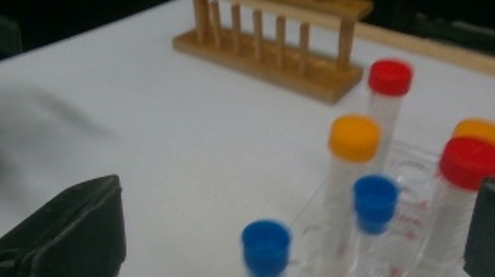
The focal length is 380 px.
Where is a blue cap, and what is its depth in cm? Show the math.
Position in the image: (265, 237)
Endpoints: (244, 253), (288, 253)
Size in the image = 288 - 244 = 44 px
Physical size ≈ 1.4 cm
Distance from the camera = focal length * physical size / size in the image = 380 * 1.4 / 44 = 12.1 cm
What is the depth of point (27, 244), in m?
0.064
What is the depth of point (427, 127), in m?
0.364
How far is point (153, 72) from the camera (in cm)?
46.0
